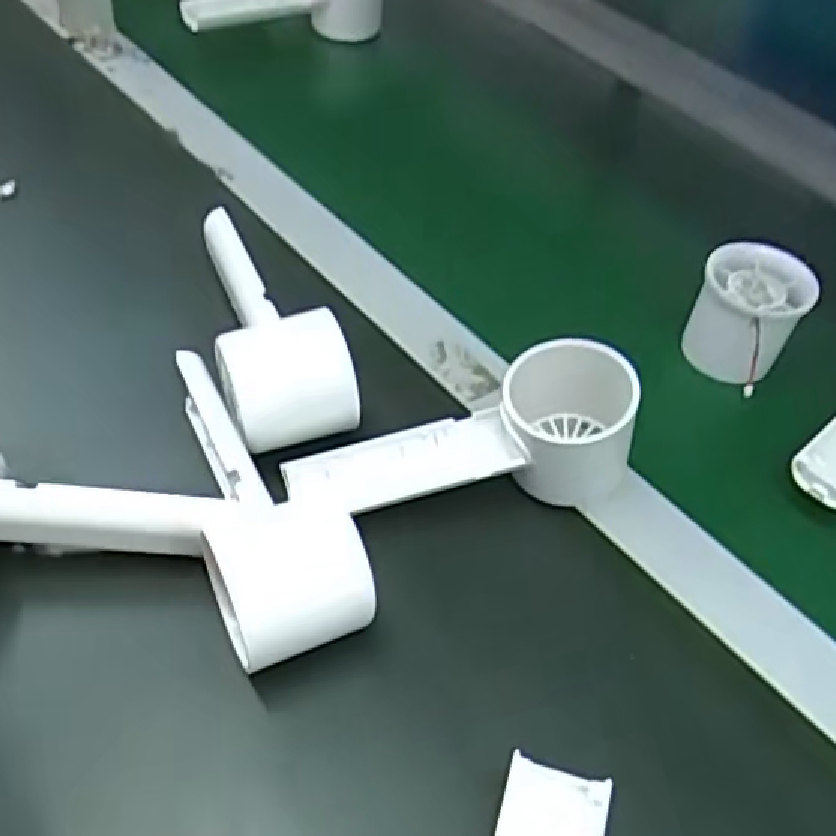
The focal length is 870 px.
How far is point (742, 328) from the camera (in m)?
0.43
